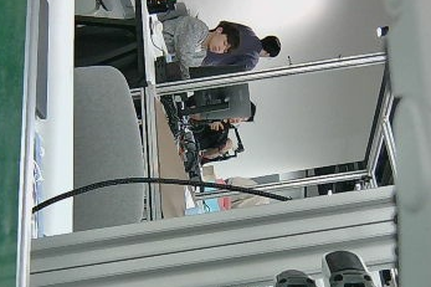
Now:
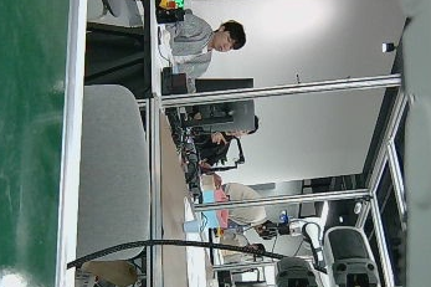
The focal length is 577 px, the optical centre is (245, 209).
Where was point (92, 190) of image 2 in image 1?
[87, 169]
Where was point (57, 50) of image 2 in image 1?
out of view
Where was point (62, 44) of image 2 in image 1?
out of view
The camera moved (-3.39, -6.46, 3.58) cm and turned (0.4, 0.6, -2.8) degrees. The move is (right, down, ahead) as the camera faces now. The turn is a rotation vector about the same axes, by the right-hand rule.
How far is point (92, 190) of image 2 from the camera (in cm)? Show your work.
Same point in image 1: (87, 169)
Lens distortion: small
Corrected for the turn = (87, 169) rotated by (-0.4, -0.6, 2.8) degrees = (83, 165)
Disparity in y = 165 - 190 = -25 px
Pixels from centre = 165 - 209 = -44 px
Depth = (focal length × move down - pixels from centre × move ahead) / disparity = (577 × (-6.46) - (-44) × 3.58) / (-25) = (-3727.42 - (-157.52)) / (-25) = -3569.9 / (-25) = 142.8 cm
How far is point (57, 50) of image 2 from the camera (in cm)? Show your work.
Same point in image 1: out of view, so can't triangulate
Depth ≈ 33.3 cm
